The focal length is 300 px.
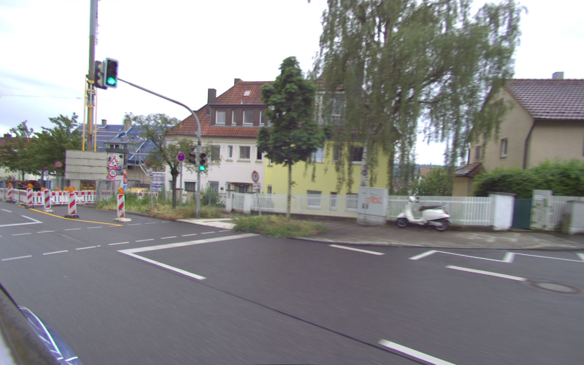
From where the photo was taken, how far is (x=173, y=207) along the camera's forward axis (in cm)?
1551

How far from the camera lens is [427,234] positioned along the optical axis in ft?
32.8

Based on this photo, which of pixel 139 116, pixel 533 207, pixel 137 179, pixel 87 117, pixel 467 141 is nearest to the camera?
pixel 533 207

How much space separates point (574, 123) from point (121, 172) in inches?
1072

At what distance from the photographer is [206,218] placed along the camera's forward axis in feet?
48.2

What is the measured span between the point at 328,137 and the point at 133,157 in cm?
3599

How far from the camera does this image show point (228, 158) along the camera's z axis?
83.6 ft

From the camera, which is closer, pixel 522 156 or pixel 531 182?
pixel 531 182

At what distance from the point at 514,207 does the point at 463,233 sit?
6.65ft

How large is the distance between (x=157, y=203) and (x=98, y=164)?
13231 millimetres

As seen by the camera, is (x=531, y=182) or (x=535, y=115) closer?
(x=531, y=182)

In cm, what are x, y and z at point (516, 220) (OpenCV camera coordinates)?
(780, 128, 1035)

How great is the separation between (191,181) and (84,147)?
10154 millimetres

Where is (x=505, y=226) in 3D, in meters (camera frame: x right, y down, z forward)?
(7.34, 1.46, 10.22)

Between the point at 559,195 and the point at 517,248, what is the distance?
4.32 m

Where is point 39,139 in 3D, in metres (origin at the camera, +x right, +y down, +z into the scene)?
(-27.44, -4.56, 33.57)

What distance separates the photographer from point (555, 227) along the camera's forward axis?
10535mm

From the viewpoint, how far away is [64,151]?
3010 cm

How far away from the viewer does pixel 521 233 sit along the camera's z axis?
10.1 metres

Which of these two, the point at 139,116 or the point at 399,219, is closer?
the point at 399,219

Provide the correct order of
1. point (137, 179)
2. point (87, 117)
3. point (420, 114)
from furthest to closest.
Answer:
point (137, 179), point (87, 117), point (420, 114)

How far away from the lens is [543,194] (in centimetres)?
1043

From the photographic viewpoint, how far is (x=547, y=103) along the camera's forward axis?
15.2m
